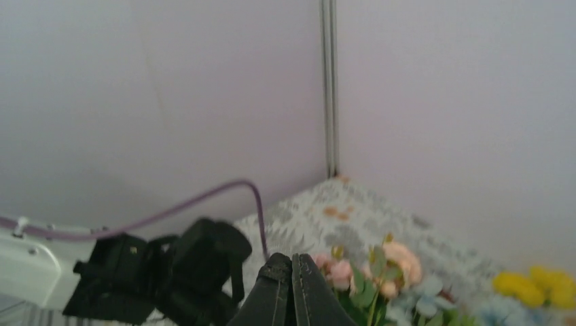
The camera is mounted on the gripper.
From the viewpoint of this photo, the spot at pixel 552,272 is 50 cm away.
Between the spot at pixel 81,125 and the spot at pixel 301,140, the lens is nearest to the spot at pixel 81,125.
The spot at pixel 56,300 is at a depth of 26 cm.
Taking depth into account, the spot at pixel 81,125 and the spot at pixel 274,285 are 62 cm apart.
